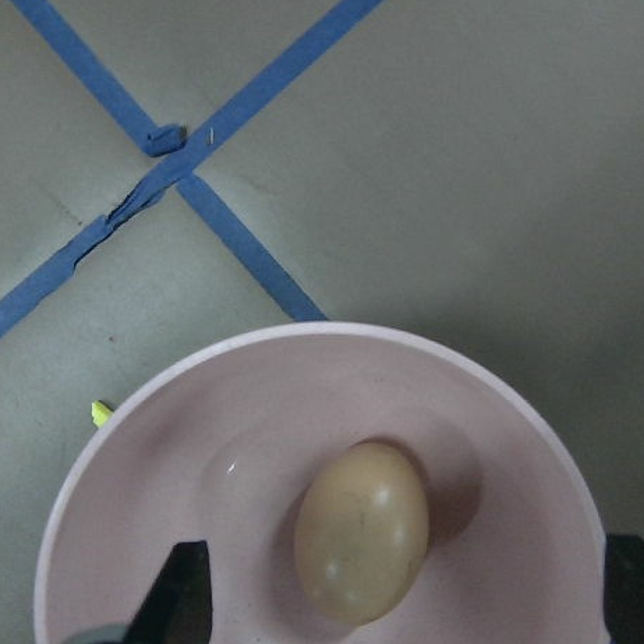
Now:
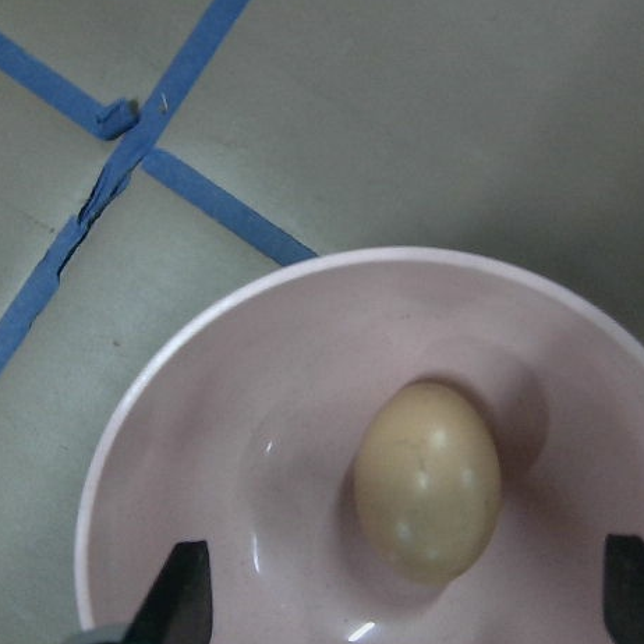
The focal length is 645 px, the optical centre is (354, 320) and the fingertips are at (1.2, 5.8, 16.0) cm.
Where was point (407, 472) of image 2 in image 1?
[348, 521]
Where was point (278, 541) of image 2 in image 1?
[214, 554]
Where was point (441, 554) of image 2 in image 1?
[359, 600]
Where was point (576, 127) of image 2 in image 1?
[561, 247]
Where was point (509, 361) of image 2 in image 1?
[459, 441]
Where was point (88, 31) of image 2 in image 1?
[159, 56]
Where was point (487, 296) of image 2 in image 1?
[455, 384]
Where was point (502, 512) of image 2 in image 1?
[420, 573]
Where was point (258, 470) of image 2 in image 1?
[214, 486]
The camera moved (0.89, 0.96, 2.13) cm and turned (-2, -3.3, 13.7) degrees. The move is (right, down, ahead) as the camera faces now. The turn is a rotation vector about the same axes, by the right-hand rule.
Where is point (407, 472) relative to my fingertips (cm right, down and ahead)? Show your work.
In image 1: (348, 521)
Lens distortion: small
Without the rotation = (348, 521) rotated by (2, 3.3, -13.7) degrees = (430, 489)
Shift in x = 430 - 407 = 23 px
Pixels from centre = 430 - 354 = 76 px
Depth = (focal length · move right - pixels from centre · move ahead) / shift = (645 · 0.89 - 76 · 2.13) / 23 = (574.05 - 161.88) / 23 = 412.17 / 23 = 17.9 cm
Right of the camera = (x - centre x) · depth / focal length = (407 - 354) · 17.9 / 645 = 1.5 cm
Down from the camera = (y - centre y) · depth / focal length = (472 - 320) · 17.9 / 645 = 4.2 cm
From the fingertips = (right, down, depth) - fingertips = (1.5, 4.2, 17.9) - (1.2, 5.8, 16.0) = (0.3, -1.6, 1.9) cm
Between the fingers? no
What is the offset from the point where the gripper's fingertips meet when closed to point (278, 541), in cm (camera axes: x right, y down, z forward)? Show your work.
In image 1: (214, 554)
Lens distortion: small
Without the rotation = (214, 554) rotated by (2, 3.3, -13.7) degrees = (309, 549)
Shift in x = 309 - 278 = 31 px
Pixels from centre = 309 - 354 = -45 px
Depth = (focal length · move right - pixels from centre · move ahead) / shift = (645 · 0.89 - (-45) · 2.13) / 31 = (574.05 - (-95.85)) / 31 = 669.9 / 31 = 21.6 cm
Right of the camera = (x - centre x) · depth / focal length = (278 - 354) · 21.6 / 645 = -2.5 cm
Down from the camera = (y - centre y) · depth / focal length = (541 - 320) · 21.6 / 645 = 7.4 cm
From the fingertips = (right, down, depth) - fingertips = (-2.5, 7.4, 21.6) - (1.2, 5.8, 16.0) = (-3.7, 1.6, 5.6) cm
Between the fingers? no
